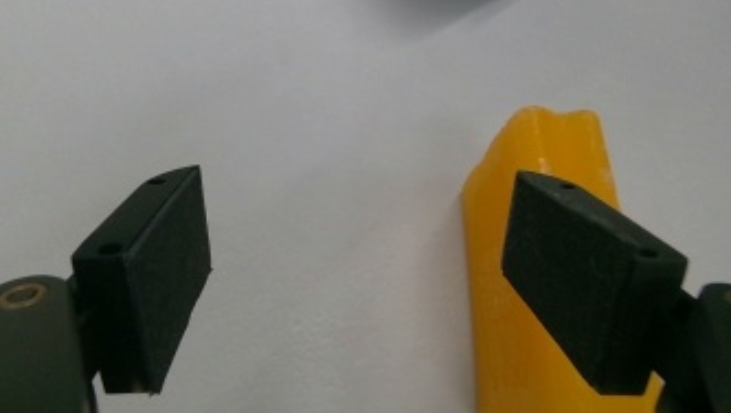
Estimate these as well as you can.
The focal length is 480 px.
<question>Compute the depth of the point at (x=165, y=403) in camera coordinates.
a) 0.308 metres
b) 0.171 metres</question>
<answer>b</answer>
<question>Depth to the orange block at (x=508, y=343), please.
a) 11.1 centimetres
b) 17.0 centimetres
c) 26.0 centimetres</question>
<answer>b</answer>
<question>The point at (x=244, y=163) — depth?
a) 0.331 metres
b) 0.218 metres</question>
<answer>b</answer>
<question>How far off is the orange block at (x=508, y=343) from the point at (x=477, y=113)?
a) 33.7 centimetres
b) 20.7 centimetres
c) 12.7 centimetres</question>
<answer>c</answer>
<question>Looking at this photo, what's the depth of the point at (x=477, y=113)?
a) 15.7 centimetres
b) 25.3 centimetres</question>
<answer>b</answer>
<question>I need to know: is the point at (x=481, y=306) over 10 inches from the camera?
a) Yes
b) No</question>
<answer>b</answer>
